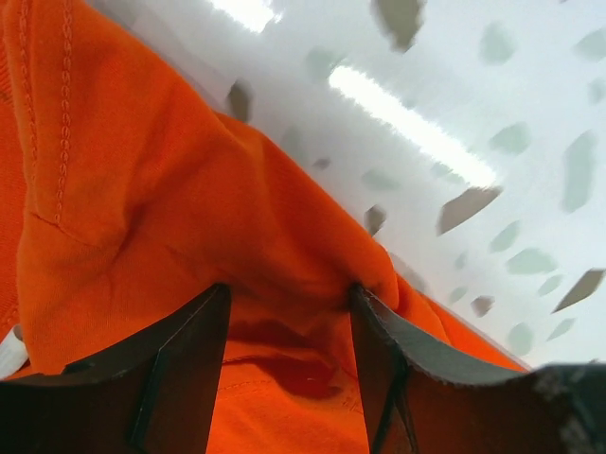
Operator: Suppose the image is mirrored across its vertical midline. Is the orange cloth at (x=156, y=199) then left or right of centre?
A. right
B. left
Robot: A
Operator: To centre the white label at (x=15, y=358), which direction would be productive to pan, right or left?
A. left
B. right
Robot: A
